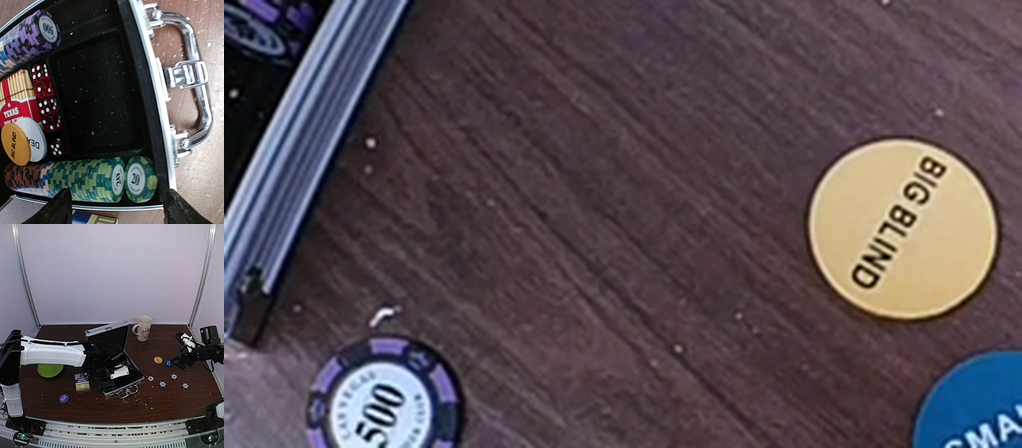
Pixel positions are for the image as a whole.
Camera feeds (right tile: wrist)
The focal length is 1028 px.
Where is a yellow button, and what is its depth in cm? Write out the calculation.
Position in the image: (902, 228)
Opposite edges: (808, 230), (995, 230)
Size in the image = 995 - 808 = 187 px
Physical size ≈ 4.8 cm
Distance from the camera = focal length · physical size / size in the image = 1028 · 4.8 / 187 = 26.4 cm
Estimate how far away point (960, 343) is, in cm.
24.7
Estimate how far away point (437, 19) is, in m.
0.281
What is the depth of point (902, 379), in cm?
24.3
